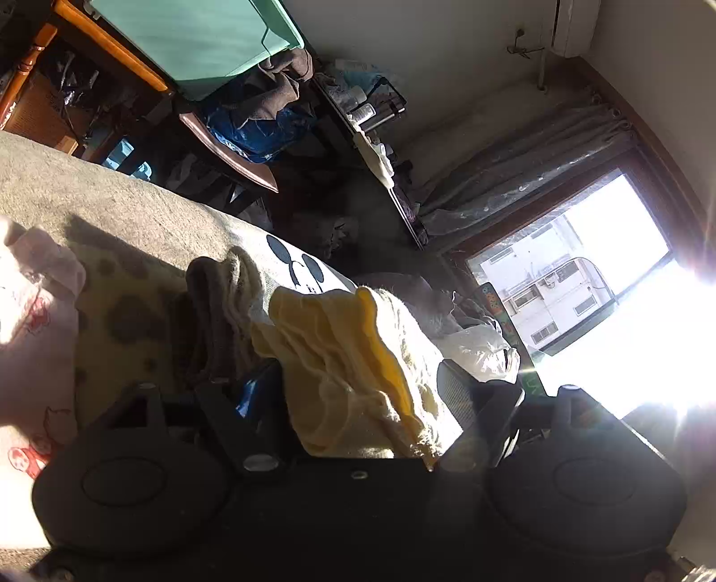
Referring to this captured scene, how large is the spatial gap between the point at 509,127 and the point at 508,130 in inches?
1.71

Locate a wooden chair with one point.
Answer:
(242,169)

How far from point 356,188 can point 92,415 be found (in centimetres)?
188.6

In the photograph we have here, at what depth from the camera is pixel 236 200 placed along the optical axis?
0.995m

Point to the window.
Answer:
(581, 278)

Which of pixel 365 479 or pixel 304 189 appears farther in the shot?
pixel 304 189

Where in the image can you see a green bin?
(201, 40)

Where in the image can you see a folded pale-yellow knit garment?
[349,358]

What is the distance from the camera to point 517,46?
135.9cm

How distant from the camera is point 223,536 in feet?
0.134

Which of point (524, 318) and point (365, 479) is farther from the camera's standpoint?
point (524, 318)

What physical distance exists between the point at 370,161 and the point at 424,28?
861 millimetres

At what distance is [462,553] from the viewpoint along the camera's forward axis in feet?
0.127

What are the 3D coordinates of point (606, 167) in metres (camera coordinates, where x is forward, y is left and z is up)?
(1.477, -1.461, 0.717)

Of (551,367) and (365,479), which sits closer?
(365,479)

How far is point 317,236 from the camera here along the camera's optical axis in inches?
56.77

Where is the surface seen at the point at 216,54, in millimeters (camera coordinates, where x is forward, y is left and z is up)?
(531, 304, 498)

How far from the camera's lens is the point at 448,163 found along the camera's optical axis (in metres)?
1.762

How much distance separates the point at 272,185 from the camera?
942 millimetres

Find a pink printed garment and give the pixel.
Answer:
(31, 340)

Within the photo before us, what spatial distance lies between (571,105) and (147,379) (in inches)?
91.16

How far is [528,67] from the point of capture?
1.549 metres
